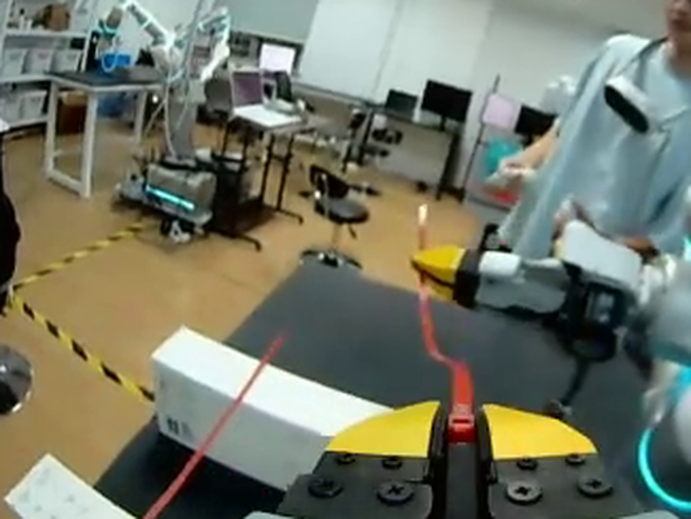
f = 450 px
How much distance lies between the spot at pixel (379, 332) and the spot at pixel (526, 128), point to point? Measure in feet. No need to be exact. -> A string stretched from the spot at pixel (379, 332) to the spot at pixel (526, 128) would measure 14 ft.
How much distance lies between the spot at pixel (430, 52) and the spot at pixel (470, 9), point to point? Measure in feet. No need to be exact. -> A string stretched from the spot at pixel (430, 52) to the spot at pixel (470, 9) would measure 2 ft.
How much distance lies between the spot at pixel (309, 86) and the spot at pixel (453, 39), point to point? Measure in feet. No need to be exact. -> A string stretched from the spot at pixel (309, 86) to the spot at pixel (453, 39) would measure 6 ft.
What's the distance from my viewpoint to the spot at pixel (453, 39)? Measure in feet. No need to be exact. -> The spot at pixel (453, 39) lies at roughly 14 ft from the camera.
